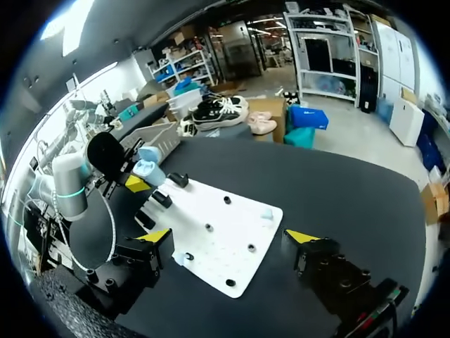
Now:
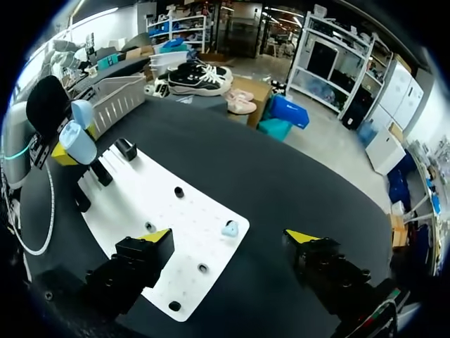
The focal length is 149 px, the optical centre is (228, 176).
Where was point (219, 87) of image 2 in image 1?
[239, 115]
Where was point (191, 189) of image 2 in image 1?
[235, 196]
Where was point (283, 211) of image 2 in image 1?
[308, 197]
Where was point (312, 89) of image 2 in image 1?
[322, 86]
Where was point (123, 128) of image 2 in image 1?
[170, 166]
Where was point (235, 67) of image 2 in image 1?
[247, 89]
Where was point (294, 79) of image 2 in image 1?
[304, 83]
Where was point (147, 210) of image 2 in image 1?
[204, 217]
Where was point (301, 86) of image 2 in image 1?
[312, 88]
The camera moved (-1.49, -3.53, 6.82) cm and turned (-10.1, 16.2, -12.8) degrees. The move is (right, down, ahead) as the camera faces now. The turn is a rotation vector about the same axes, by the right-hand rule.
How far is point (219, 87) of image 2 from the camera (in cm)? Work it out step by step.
Same point in image 1: (239, 115)
Lens distortion: too large to triangulate
Estimated depth ≈ 57.7 cm
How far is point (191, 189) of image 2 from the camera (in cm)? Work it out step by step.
Same point in image 1: (235, 196)
Lens distortion: small
Corrected for the turn = (235, 196) rotated by (10.1, -16.2, 12.8) degrees = (191, 166)
Shift in y = 166 - 189 = -23 px
Pixels from centre = 166 - 176 = -10 px
Depth = (focal length * move down - pixels from centre * move ahead) / shift = (149 * (-3.53) - (-10) * 6.82) / (-23) = (-525.97 - (-68.2)) / (-23) = -457.77 / (-23) = 19.9 cm
